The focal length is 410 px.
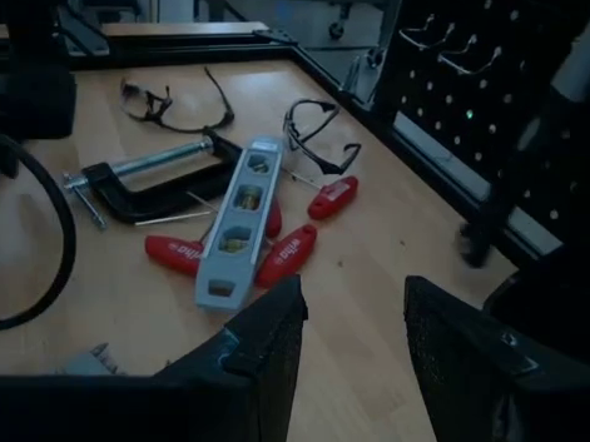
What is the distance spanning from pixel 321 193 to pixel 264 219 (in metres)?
0.091

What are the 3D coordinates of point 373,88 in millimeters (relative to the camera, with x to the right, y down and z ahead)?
(108, -180, 548)

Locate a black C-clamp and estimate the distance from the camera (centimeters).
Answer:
[148,182], 40.6 centimeters

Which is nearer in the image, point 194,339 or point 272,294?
point 272,294

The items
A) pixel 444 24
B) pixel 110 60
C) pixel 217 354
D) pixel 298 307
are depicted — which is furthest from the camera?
pixel 110 60

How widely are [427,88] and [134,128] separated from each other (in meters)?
0.339

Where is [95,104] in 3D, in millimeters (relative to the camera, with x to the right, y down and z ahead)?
(-242, -142, 504)

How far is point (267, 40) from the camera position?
0.706 meters

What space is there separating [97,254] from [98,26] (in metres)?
0.427

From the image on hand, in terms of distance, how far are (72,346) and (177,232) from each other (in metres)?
0.123

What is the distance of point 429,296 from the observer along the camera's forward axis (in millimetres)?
88

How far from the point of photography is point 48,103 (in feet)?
0.986

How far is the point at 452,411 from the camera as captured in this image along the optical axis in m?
0.074

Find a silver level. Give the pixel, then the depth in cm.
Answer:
(237, 226), 33.3 cm

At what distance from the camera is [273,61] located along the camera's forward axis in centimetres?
67.8

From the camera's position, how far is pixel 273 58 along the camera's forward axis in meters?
0.683

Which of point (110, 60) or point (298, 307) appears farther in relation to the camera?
point (110, 60)

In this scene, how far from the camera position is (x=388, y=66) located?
504 millimetres

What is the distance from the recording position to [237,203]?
0.362m
